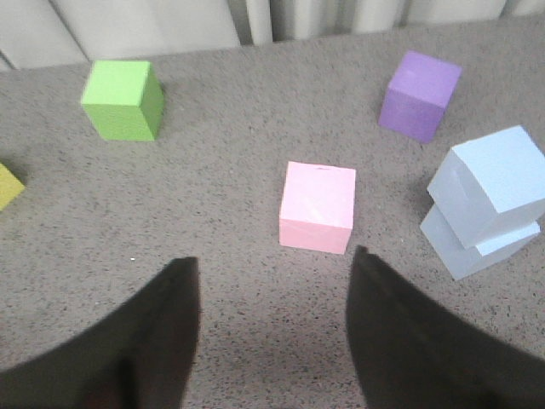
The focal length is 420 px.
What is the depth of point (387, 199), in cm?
42.8
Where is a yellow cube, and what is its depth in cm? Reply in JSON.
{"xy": [10, 185], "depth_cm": 42.8}
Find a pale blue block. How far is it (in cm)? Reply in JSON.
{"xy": [487, 187], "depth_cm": 29.3}
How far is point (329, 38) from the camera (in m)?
0.55
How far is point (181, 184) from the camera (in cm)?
44.5
